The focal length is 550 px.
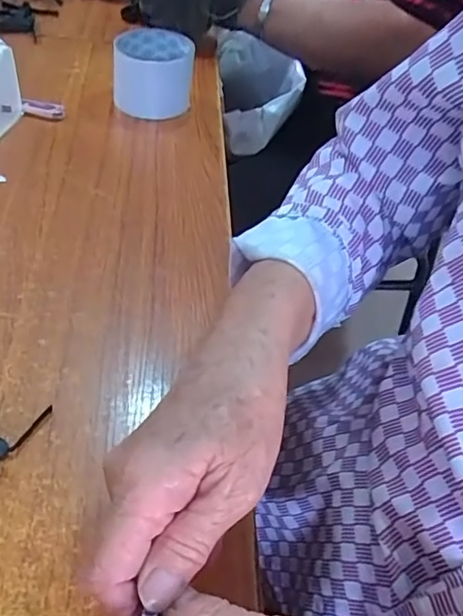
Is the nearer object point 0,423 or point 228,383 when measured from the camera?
point 228,383

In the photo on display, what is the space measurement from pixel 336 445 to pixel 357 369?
0.089m

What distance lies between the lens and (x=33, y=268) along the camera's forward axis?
41.6 cm

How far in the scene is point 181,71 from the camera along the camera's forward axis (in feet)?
1.902

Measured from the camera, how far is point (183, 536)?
0.688 feet

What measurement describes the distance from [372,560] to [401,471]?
0.057m

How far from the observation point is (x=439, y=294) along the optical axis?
0.981 feet

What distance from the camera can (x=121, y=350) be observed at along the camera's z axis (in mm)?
376

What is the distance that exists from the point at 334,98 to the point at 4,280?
1.965ft

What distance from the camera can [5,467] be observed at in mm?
299

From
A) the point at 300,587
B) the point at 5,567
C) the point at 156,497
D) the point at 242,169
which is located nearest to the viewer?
the point at 156,497

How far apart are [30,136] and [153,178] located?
0.146 m

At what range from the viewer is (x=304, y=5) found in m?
0.686

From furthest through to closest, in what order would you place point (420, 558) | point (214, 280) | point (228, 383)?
point (214, 280)
point (420, 558)
point (228, 383)

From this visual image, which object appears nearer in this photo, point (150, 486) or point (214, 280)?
point (150, 486)

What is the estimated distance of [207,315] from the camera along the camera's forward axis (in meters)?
0.410

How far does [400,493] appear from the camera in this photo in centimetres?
30.3

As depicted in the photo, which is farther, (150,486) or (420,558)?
(420,558)

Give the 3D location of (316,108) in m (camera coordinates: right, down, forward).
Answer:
(0.118, -0.286, 0.834)

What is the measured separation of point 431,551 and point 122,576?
0.546 feet

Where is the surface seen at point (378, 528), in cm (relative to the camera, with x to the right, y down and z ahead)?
(8.0, 12.3, 30.9)

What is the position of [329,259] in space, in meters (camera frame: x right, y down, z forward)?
(0.051, -0.025, 0.303)

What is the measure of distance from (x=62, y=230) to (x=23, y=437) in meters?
0.199
